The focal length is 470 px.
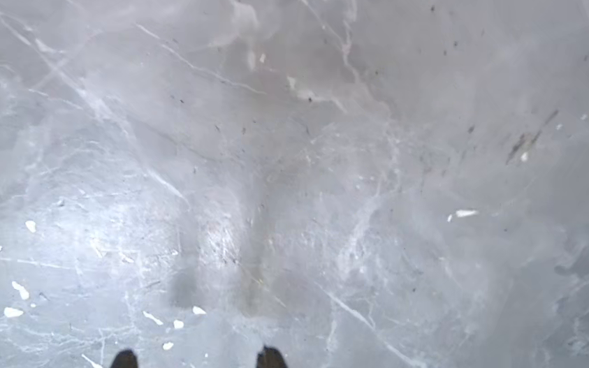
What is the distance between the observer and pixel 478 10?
0.197 m

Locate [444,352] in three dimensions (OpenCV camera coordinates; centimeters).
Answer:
(6.5, 7.1, 25.8)

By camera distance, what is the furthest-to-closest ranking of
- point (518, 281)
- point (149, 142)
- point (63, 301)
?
point (518, 281) > point (63, 301) > point (149, 142)

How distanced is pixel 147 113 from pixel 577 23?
17.2cm

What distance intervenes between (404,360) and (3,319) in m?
0.199

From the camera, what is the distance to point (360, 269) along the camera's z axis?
0.773ft

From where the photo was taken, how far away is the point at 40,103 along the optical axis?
0.611 ft

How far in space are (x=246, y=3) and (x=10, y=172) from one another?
0.421 feet

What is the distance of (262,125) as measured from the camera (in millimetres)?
203

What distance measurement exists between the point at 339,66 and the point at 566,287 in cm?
14.0

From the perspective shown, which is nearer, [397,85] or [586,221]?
[397,85]

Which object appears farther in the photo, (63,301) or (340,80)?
(63,301)

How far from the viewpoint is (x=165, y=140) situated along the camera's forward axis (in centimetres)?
20.0

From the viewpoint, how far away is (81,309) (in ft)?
0.747

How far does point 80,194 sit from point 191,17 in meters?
0.092

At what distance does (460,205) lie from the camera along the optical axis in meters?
0.229

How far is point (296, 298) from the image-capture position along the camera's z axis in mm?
238

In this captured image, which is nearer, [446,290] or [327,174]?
[327,174]

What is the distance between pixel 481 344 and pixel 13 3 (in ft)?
0.840

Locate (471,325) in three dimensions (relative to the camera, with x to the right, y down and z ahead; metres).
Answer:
(0.076, 0.058, 0.254)

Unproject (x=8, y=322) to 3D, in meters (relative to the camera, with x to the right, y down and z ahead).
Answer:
(-0.145, 0.067, 0.226)

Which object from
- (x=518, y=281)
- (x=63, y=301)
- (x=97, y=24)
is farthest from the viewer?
(x=518, y=281)

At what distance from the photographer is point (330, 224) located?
0.740 ft
